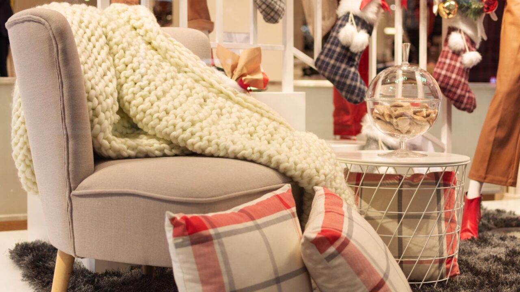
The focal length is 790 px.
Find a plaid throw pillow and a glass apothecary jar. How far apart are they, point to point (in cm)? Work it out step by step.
Plaid throw pillow: at (416, 216), depth ≈ 228.4 cm
Glass apothecary jar: at (403, 103), depth ≈ 233.5 cm
Difference across the image ≈ 33.2 cm
Depth difference = 233.5 − 228.4 = 5.1 cm
Straight-line distance = √(difference across the image² + depth difference²) = √(33.2² + 5.1²) = 33.6 cm
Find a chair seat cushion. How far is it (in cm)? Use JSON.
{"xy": [156, 192], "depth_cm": 179.0}
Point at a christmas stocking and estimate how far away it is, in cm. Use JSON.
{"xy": [457, 68], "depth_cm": 313.0}
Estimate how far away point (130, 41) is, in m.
2.081
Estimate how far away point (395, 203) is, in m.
2.293
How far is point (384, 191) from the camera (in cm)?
230.3
